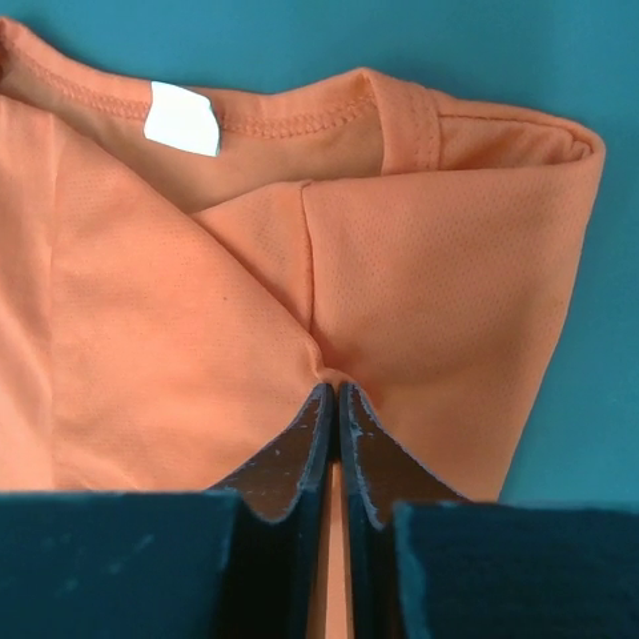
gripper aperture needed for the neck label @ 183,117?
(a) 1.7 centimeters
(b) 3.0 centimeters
a
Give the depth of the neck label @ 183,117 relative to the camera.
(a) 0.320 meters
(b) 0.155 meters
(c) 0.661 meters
b
